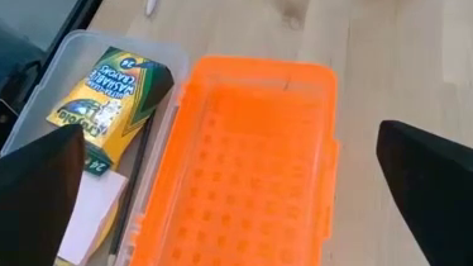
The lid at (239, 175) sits 14.3 inches from the camera.
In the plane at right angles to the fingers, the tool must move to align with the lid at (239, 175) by 1.0 inches to the right and 6.1 inches down.
